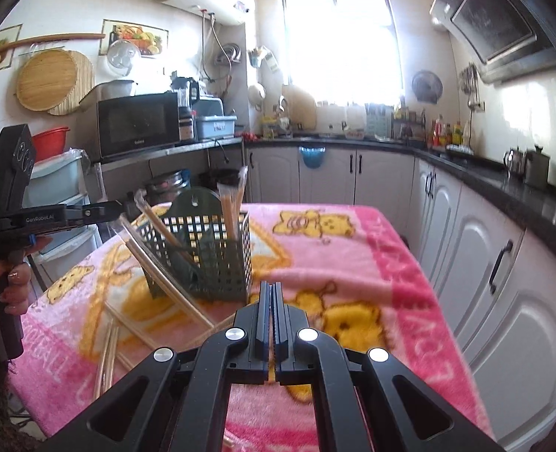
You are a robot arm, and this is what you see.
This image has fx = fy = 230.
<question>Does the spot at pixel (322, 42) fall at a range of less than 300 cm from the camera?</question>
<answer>yes</answer>
